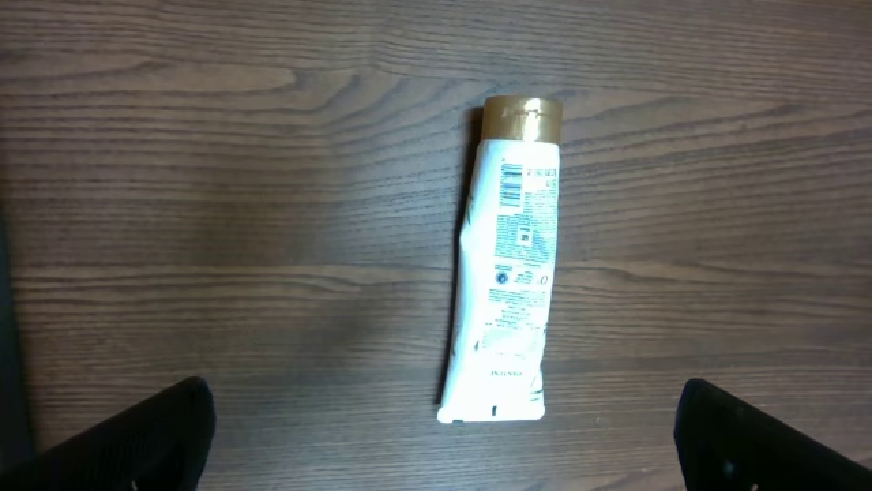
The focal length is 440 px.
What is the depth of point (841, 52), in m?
0.333
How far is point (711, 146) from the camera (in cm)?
32.2
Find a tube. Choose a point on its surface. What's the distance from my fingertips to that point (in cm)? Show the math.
Where the fingertips would meet: pixel (433, 404), depth ≈ 9.5 cm
Tube: pixel (492, 393), depth ≈ 28.7 cm
Forward = object depth - fingertip depth = 28.7 - 9.5 = 19.2 cm
Right of the fingertips ≈ 3.7 cm
Down from the fingertips ≈ 6.1 cm
Straight-line distance = sqrt(forward^2 + right^2 + down^2) = sqrt(19.2^2 + 3.7^2 + 6.1^2) = 20.5 cm
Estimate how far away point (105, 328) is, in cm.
26.6
